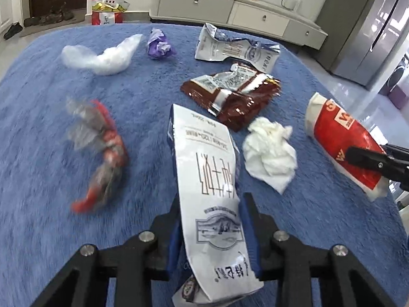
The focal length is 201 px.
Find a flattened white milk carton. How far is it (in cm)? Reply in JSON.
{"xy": [204, 181], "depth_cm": 11.2}
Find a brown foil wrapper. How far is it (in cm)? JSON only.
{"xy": [237, 95], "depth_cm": 21.2}
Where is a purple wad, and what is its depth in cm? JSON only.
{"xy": [160, 48], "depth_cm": 24.3}
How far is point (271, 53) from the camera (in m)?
0.27
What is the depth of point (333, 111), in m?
0.18
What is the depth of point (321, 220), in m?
0.17
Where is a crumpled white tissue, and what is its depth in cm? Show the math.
Location: (269, 154)
Endpoints: (242, 145), (297, 163)
Size in pixels = √((297 - 242)² + (163 - 145)²) = 58 px
Actual size ≈ 5.6 cm
Distance from the camera = focal length × actual size / size in pixels = 201 × 5.6 / 58 = 19.4 cm
